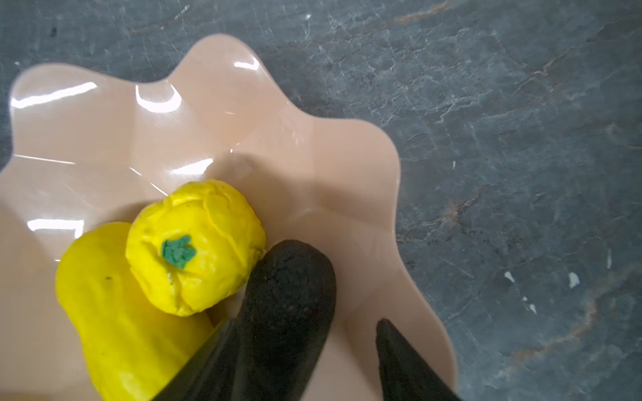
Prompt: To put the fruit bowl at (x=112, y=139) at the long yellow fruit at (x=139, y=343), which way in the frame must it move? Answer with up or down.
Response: Down.

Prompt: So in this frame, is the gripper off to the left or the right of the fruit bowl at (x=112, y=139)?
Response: Right.

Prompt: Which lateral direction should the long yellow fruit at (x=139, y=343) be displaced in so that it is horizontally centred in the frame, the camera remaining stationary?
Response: Right.

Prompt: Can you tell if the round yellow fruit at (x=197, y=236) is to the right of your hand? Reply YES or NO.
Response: NO.

